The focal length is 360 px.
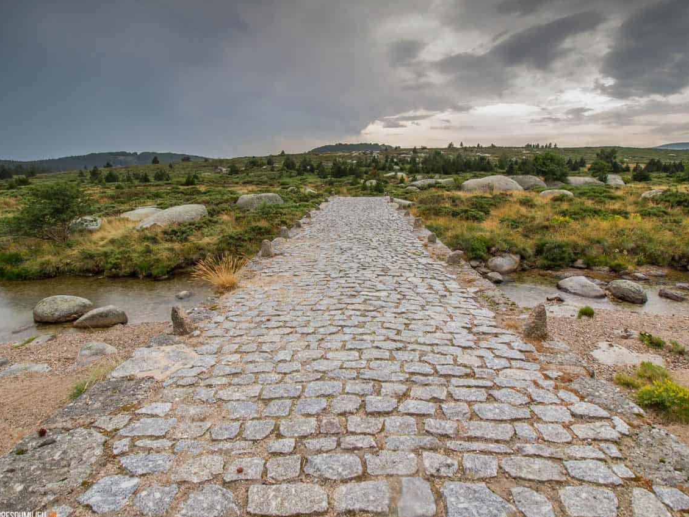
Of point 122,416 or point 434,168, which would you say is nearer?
point 122,416

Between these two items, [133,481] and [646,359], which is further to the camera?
[646,359]

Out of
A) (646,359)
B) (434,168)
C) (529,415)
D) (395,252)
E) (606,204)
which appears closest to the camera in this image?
(529,415)

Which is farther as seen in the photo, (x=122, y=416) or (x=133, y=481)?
(x=122, y=416)

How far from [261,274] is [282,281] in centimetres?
83

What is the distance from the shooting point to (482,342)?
461 cm

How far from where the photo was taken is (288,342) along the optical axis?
4629 mm

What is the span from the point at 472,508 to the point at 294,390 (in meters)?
1.86

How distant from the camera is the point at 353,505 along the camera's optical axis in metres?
2.22

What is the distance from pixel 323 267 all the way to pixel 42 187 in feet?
44.1

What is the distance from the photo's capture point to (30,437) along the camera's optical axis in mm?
3003

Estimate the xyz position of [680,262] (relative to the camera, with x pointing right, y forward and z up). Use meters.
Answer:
(11.27, 11.67, -0.15)

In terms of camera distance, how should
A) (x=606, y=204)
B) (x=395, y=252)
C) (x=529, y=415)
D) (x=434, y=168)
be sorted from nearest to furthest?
(x=529, y=415) → (x=395, y=252) → (x=606, y=204) → (x=434, y=168)

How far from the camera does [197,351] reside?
4493mm

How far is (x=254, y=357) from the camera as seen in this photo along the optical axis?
4262 millimetres

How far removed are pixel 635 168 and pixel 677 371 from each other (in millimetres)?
52636

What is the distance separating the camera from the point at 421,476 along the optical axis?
7.99 feet

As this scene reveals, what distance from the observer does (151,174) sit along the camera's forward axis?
53.8 metres

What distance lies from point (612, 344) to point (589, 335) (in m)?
0.43

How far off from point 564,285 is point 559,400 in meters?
7.41

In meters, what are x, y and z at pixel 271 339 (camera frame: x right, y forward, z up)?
(-0.94, 4.76, -1.07)

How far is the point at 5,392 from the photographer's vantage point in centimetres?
432

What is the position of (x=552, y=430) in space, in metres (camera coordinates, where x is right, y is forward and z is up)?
(1.72, 2.89, -1.42)
